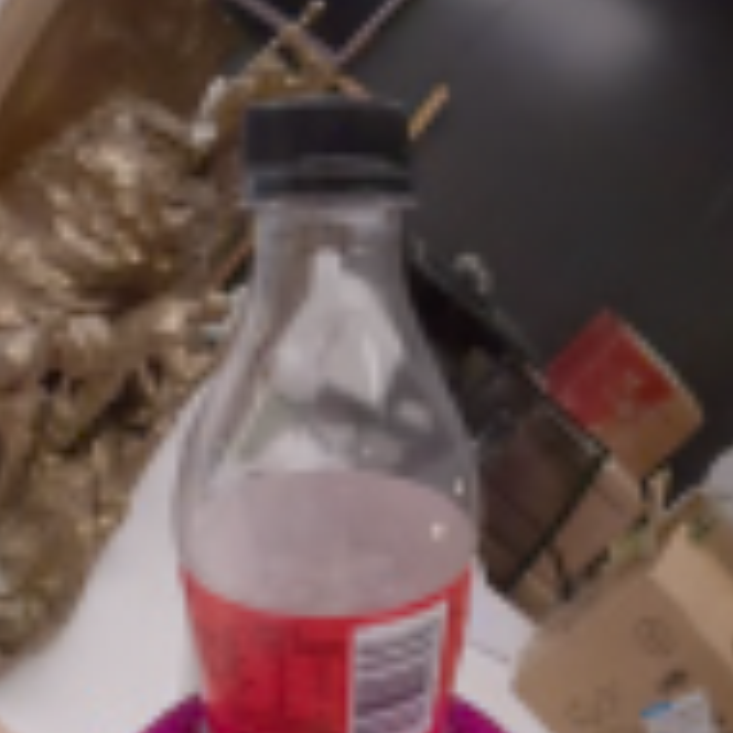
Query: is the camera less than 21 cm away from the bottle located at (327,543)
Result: Yes
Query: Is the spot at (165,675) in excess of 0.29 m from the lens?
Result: Yes
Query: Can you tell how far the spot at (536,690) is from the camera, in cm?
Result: 70.1 cm
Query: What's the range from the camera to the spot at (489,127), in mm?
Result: 2134 mm
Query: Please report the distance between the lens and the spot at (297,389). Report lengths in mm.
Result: 88 mm
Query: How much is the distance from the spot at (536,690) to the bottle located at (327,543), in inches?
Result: 29.0 in
